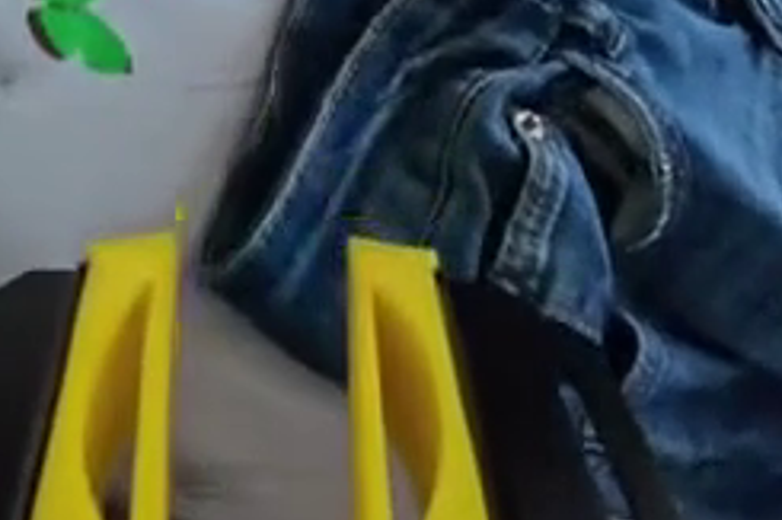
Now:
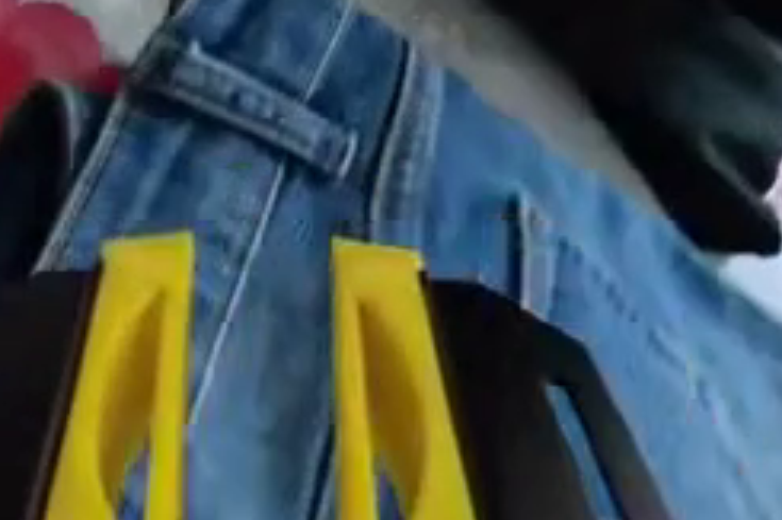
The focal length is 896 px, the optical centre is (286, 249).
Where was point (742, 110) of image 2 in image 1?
out of view
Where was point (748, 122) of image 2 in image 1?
out of view
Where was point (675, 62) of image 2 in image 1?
out of view
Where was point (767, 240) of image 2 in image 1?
out of view
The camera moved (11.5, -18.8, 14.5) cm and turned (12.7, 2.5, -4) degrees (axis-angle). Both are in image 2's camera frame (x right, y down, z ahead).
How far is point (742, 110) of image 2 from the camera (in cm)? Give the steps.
In image 1: out of view, so can't triangulate
Depth by eye ≈ 36.0 cm
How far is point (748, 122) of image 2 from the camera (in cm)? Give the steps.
In image 1: out of view, so can't triangulate
Depth by eye ≈ 36.2 cm
